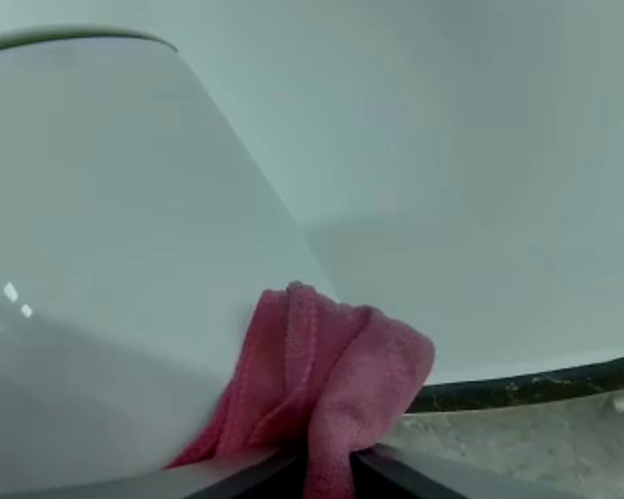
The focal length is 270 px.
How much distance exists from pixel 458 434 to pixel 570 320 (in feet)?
1.071

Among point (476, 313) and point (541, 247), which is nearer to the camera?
point (541, 247)

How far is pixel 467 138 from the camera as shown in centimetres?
23.6

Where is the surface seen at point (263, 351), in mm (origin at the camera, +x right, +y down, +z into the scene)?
(-20, 42, 108)

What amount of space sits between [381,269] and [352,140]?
0.156 m

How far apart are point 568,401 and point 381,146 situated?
51.2cm

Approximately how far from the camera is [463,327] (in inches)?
13.06

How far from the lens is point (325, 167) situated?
30.1 cm

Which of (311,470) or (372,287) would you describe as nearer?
(311,470)

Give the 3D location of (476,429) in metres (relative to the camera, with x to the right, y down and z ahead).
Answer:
(0.319, 0.335, 0.401)

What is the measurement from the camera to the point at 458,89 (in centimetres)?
22.0

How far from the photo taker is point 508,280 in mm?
278

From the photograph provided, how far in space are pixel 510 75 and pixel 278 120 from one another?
0.745 feet

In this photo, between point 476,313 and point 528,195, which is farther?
point 476,313

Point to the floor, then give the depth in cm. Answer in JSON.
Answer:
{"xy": [559, 438], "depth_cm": 29.4}

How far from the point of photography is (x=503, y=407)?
1.212 feet

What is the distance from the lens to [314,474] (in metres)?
0.077

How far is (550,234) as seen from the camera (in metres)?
0.239

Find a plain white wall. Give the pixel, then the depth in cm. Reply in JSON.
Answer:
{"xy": [507, 109], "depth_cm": 21.0}
